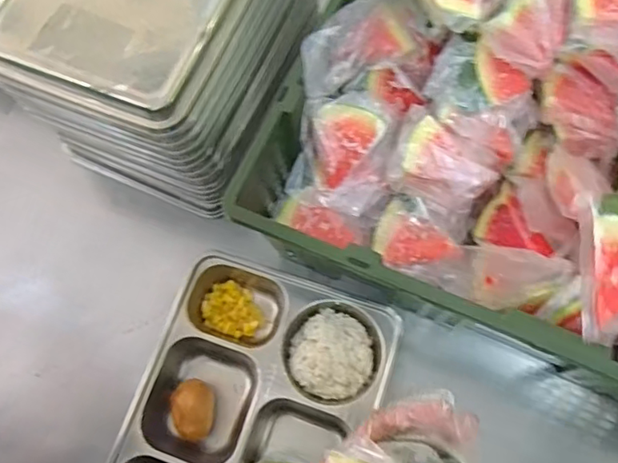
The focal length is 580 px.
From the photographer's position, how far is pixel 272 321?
2.007 feet

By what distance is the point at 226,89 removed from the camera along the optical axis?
0.543 metres

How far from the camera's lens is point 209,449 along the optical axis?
0.585 metres

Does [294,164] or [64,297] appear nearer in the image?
[294,164]

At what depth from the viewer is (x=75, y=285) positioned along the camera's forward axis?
66.4 centimetres

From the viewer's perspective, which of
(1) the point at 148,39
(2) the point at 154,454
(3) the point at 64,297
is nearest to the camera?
(1) the point at 148,39

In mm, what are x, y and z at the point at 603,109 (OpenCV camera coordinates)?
(287, -119, 569)

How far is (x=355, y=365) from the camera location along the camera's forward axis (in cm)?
56.8

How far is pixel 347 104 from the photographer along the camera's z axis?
535 millimetres

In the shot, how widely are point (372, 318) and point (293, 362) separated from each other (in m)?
0.089

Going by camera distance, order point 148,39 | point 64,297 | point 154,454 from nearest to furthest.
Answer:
point 148,39 < point 154,454 < point 64,297

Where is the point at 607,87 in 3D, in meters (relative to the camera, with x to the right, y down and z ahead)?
(0.288, -0.140, 0.564)

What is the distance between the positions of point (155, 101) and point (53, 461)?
402 mm

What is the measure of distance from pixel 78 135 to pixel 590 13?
52.1 cm

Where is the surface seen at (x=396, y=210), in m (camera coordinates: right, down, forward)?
(0.088, -0.021, 0.588)

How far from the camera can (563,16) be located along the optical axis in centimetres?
52.1

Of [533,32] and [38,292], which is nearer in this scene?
[533,32]

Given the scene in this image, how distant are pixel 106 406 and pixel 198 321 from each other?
0.490 feet

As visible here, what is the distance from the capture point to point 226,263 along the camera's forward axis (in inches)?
24.06

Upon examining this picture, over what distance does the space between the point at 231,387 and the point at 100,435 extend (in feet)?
0.535

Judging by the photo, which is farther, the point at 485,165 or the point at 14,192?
the point at 14,192

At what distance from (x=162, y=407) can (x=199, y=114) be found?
29.7 cm

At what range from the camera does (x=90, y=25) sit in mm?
511
